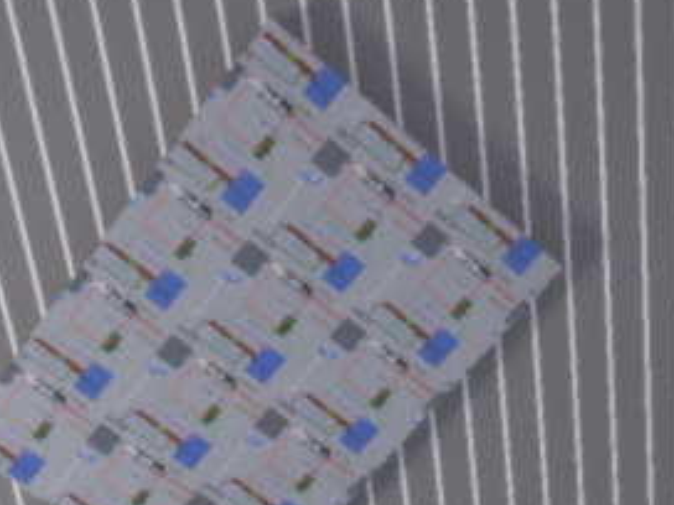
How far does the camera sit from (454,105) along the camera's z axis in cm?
41.2

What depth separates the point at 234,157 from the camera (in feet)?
1.330

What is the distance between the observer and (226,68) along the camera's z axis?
16.04 inches

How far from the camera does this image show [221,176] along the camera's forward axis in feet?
1.336

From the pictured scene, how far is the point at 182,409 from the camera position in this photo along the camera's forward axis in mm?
430

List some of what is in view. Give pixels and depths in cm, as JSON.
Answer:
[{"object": "book", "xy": [256, 332], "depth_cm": 42.2}]

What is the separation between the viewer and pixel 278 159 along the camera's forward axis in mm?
406
